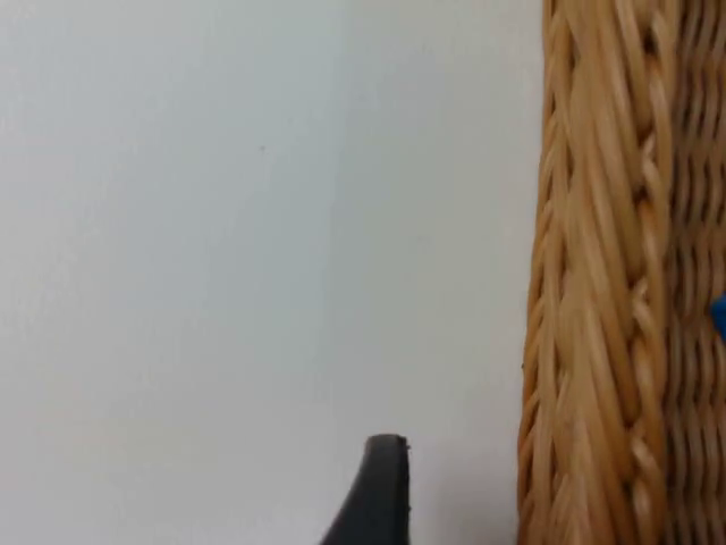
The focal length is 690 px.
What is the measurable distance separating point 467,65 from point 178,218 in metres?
0.093

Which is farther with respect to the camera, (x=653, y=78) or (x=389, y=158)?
(x=389, y=158)

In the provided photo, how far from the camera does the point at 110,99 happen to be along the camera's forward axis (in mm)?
169

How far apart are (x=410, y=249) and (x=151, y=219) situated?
0.223ft

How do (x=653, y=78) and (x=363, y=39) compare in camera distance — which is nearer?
(x=653, y=78)

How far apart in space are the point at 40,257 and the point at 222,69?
2.51 inches

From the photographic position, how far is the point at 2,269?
159 millimetres

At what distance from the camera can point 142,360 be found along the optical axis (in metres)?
0.168

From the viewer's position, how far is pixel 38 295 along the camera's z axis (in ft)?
0.530

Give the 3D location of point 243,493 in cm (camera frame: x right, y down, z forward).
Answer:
(-3.1, 5.2, 17.3)

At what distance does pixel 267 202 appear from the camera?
0.180 metres

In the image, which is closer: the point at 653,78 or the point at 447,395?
the point at 653,78

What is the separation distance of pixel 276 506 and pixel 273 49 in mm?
117

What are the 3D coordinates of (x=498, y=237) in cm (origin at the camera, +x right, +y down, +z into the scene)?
(3.7, -1.3, 19.6)

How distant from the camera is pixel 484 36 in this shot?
20.1 centimetres

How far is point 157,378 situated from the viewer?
16.9cm

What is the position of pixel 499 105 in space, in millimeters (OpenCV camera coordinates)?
(38, -51, 199)

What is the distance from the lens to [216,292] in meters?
0.174

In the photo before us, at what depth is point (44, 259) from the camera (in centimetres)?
16.2

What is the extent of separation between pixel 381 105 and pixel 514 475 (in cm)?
10.8

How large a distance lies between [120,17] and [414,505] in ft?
0.471
